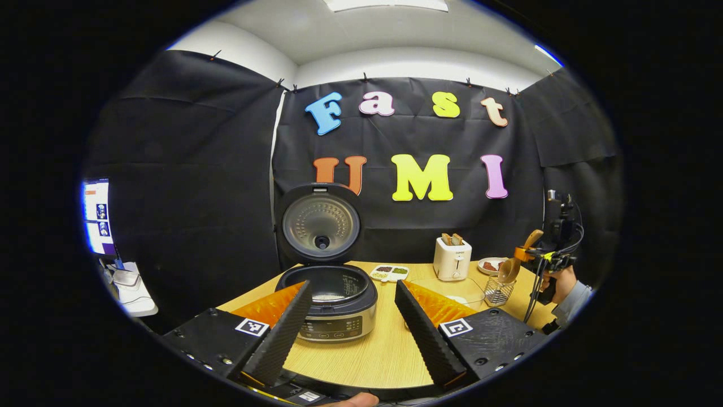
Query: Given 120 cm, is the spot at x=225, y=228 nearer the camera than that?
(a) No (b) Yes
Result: b
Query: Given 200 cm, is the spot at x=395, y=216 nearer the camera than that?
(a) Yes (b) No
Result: a
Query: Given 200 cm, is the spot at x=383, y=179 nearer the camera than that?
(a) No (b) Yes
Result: b
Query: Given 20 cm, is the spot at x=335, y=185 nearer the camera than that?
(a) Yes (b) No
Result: b
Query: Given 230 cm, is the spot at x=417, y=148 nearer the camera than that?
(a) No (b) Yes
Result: b
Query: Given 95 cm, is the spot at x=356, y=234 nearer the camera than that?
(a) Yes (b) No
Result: a
